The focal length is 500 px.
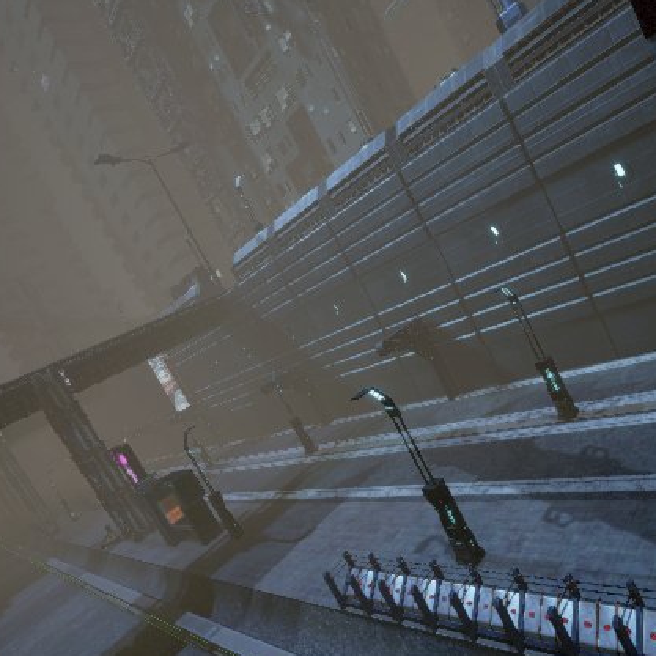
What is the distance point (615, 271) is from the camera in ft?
62.5

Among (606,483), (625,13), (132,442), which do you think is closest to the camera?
(606,483)

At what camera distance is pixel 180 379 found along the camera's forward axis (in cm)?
5243

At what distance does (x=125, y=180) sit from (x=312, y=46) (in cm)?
3990

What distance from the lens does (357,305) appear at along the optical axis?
3040 centimetres

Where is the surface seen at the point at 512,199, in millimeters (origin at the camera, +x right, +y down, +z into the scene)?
(7984, -5538, 21153)

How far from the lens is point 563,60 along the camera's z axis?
17.7 m

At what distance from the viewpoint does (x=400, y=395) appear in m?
31.0

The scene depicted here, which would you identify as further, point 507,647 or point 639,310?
point 639,310

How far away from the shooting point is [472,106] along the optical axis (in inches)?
835

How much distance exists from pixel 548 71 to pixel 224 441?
42.4 m

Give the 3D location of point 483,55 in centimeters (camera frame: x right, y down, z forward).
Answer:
(644, -1111, 2046)

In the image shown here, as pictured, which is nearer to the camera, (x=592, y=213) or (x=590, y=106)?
(x=590, y=106)

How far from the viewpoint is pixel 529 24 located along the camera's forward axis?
1866 cm

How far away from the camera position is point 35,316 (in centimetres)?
7466

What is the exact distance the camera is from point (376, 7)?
7559 cm

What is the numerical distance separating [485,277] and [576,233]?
4772 mm

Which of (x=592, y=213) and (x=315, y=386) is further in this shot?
(x=315, y=386)

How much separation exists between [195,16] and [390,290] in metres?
38.9

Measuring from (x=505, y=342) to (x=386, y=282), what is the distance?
751 cm

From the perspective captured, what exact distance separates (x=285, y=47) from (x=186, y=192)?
3431 centimetres

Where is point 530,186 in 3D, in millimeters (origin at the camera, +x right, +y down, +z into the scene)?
(8432, -5832, 20216)

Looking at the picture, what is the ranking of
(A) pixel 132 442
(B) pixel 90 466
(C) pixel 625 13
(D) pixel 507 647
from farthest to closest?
(A) pixel 132 442, (B) pixel 90 466, (C) pixel 625 13, (D) pixel 507 647
